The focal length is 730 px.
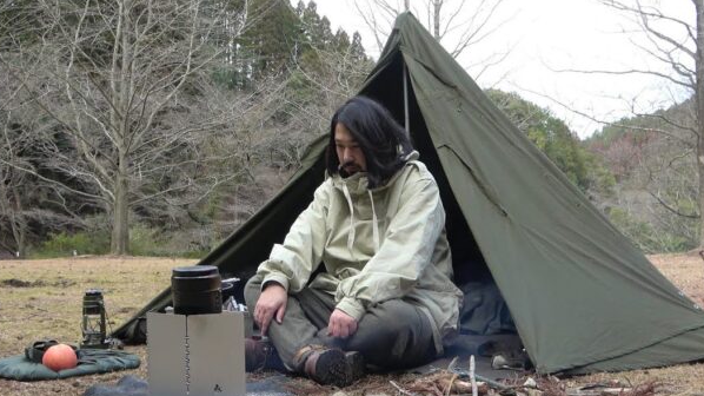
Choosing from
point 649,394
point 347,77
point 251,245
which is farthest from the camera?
point 347,77

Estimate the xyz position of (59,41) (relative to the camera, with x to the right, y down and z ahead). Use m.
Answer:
(-5.87, -3.13, 14.81)

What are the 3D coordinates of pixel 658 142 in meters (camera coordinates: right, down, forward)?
(8.56, -1.56, 20.06)

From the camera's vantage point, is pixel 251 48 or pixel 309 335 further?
pixel 251 48

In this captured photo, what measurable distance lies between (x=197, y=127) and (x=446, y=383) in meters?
13.0

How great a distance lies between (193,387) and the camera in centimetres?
234

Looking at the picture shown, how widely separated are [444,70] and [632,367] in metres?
1.55

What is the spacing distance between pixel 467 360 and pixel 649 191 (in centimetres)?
2004

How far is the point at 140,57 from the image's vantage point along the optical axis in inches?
569

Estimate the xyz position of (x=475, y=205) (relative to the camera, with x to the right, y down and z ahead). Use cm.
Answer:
(52, 3, 305)

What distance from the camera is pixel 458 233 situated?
4.11 meters

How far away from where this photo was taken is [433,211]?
294cm

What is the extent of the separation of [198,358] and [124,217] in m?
11.8

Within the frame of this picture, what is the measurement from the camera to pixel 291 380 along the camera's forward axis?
277 cm

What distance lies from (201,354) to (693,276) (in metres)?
6.82

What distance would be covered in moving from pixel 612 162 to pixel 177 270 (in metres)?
22.0

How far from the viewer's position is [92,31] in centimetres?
1397

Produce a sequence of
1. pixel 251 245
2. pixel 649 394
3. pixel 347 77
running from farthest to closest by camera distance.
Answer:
pixel 347 77, pixel 251 245, pixel 649 394

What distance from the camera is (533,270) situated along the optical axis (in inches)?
115

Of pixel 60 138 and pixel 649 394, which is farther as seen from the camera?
pixel 60 138

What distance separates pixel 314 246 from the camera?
123 inches

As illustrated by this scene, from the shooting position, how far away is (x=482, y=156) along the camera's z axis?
3.18 meters

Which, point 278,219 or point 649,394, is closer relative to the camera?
point 649,394
